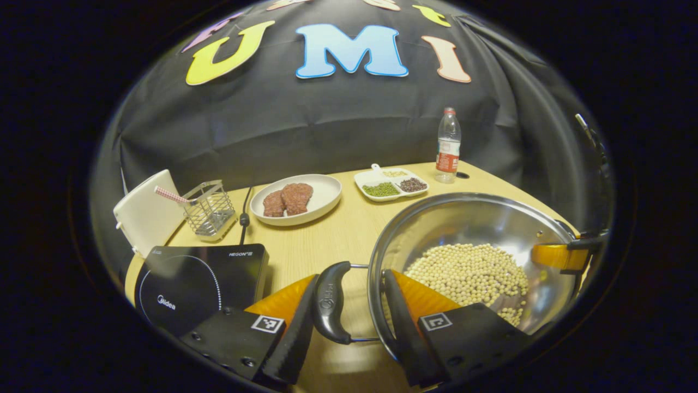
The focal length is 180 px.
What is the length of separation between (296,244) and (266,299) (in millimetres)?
186

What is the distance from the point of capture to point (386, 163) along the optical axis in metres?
0.578

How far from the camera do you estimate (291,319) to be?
7.2cm

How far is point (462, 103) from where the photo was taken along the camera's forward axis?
1.606 feet

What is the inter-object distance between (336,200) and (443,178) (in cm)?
30.7

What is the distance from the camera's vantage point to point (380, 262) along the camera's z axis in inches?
5.72

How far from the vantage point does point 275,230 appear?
315mm

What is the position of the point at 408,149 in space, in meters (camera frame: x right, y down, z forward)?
(0.211, -0.198, 0.563)

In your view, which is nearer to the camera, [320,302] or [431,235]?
[320,302]

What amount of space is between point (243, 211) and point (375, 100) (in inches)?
20.62

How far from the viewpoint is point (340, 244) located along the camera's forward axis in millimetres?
269

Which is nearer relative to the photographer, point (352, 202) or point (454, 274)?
point (454, 274)

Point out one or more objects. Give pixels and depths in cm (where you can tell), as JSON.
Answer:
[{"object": "wire basket", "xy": [210, 210]}, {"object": "divided dish", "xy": [390, 183], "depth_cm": 41.7}, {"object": "white plate", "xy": [322, 199], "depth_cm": 39.9}]

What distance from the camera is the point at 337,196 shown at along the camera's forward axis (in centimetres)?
35.4

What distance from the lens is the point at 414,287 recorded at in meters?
0.107

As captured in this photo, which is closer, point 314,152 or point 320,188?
point 320,188

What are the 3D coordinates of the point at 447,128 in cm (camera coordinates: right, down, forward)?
(26.0, -20.9, 36.6)

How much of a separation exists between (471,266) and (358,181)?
0.343 m
